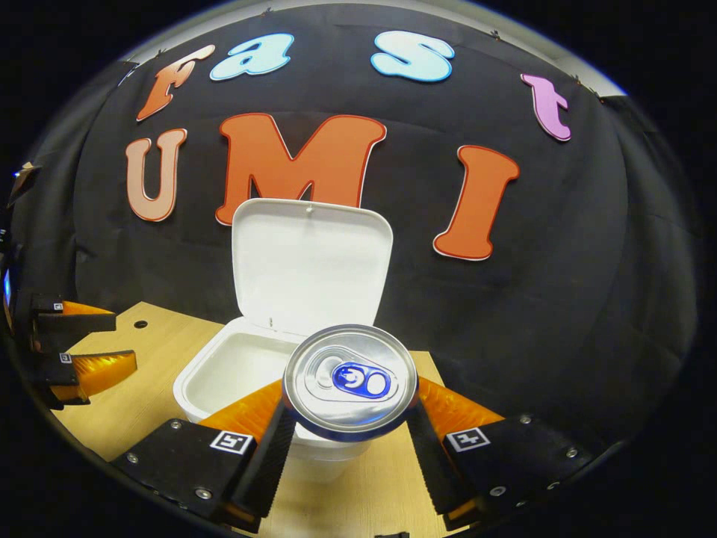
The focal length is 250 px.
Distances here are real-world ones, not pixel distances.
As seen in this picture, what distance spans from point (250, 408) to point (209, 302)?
674mm

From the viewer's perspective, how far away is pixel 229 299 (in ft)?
2.022

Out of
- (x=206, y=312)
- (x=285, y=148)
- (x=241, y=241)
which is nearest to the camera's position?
(x=241, y=241)

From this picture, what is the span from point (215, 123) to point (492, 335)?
37.37 inches

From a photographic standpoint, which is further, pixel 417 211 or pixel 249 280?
pixel 417 211

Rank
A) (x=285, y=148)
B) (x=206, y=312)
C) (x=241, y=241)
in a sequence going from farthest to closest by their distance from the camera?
1. (x=206, y=312)
2. (x=285, y=148)
3. (x=241, y=241)

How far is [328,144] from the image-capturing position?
0.392 m

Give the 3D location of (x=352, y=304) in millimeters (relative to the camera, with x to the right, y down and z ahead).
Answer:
(-8, 50, 294)

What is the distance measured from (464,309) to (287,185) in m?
0.554

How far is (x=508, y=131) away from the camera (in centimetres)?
34.9

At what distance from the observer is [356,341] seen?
4.86 inches

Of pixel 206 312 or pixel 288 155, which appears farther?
pixel 206 312

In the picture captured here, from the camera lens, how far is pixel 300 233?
25.9 cm

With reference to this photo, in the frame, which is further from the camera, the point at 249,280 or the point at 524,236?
the point at 524,236

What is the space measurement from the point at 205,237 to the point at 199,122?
33.7 cm

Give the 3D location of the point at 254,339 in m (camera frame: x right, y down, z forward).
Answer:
(-0.149, 0.115, 0.306)

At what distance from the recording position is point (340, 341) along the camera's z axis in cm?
12.3

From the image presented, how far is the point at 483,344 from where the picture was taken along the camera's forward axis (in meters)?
0.626

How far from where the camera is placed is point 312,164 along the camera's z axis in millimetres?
412

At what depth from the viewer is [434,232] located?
48.9cm

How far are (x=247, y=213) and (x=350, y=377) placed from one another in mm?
227

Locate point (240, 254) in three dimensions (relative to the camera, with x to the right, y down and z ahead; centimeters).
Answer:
(-14.8, -2.2, 27.3)
